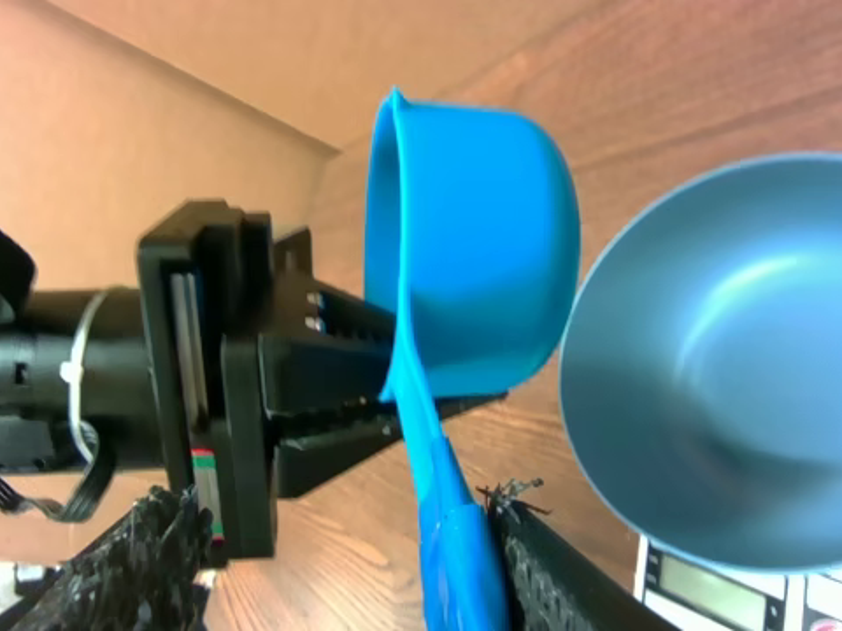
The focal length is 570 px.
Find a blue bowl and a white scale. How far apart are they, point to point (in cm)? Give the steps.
Blue bowl: at (735, 347), depth ≈ 28.4 cm
White scale: at (707, 598), depth ≈ 28.1 cm
Difference in the image plane ≈ 12.6 cm
Depth difference = 28.4 - 28.1 = 0.3 cm
Total distance = sqrt(difference in the image plane^2 + depth difference^2) = sqrt(12.6^2 + 0.3^2) = 12.6 cm
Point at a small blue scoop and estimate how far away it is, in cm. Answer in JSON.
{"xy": [474, 230], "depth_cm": 12.4}
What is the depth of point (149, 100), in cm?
83.0
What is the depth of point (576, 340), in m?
0.299
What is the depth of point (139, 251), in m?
0.133
